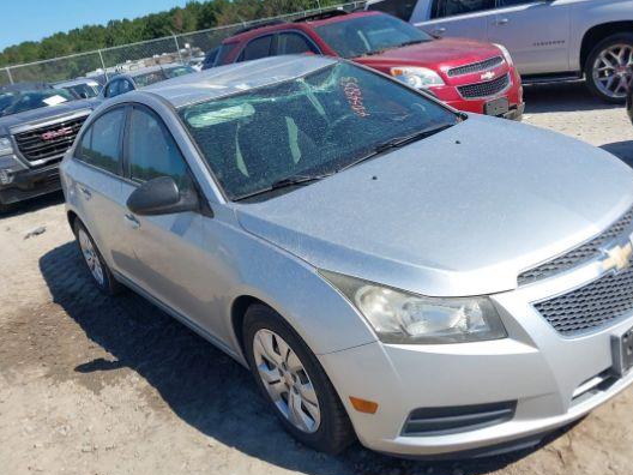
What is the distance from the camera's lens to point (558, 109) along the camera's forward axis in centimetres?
836

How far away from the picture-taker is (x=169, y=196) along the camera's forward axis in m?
3.06

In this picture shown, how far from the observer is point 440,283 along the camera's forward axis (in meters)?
2.29

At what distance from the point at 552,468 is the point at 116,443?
2172 mm

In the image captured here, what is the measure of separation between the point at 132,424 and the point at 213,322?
80 cm

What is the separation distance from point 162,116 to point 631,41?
6135 mm

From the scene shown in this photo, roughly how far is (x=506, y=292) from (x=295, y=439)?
1345 millimetres

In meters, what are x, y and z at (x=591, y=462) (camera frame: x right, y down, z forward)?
(1.11, 0.91, 2.58)

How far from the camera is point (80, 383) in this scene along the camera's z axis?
13.3 feet

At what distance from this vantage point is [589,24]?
7741 millimetres

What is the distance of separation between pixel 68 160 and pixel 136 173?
1.60m

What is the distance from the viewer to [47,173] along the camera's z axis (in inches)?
346

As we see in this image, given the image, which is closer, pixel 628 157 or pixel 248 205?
pixel 248 205

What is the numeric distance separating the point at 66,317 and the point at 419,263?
372cm

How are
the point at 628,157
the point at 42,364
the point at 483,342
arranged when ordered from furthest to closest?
the point at 628,157 → the point at 42,364 → the point at 483,342

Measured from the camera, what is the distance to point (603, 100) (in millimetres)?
7934

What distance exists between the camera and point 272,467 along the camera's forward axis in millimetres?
2903

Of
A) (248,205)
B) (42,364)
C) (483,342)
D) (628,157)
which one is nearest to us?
(483,342)

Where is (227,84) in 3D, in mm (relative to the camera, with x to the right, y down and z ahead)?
(-541, -926, 3764)

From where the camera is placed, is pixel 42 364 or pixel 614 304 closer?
pixel 614 304

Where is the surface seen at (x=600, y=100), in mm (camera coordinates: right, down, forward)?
(3665, -1777, 8129)

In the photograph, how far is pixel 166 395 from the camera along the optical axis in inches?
145

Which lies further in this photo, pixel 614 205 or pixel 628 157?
pixel 628 157
